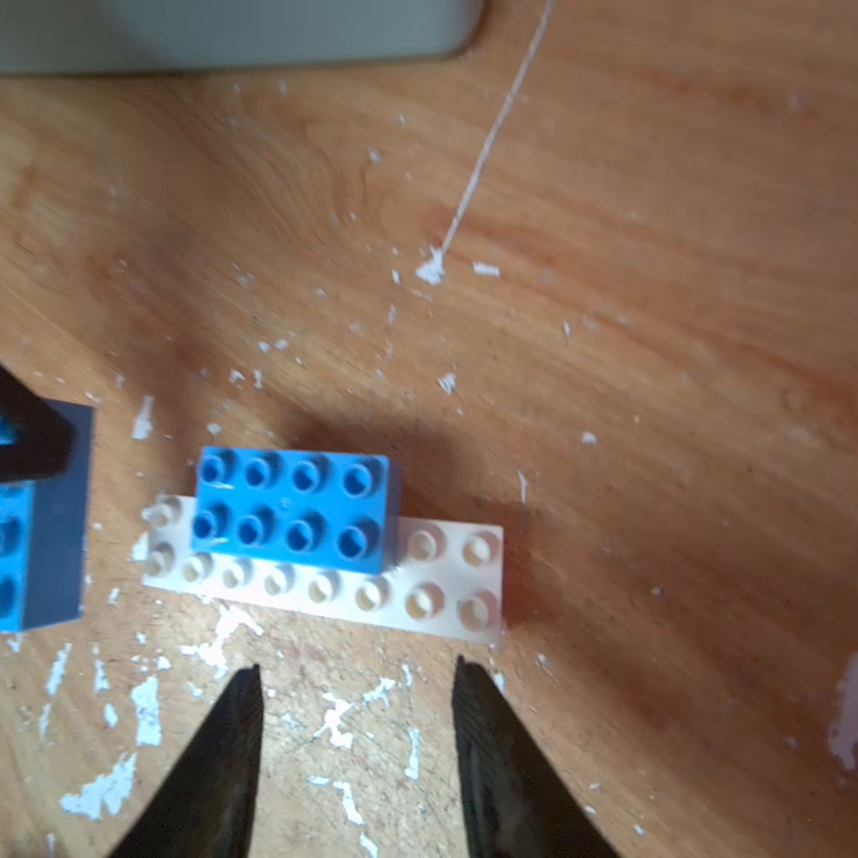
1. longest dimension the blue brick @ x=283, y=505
67 mm
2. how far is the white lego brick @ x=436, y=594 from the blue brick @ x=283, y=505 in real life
54 mm
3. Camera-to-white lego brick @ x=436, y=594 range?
150 mm
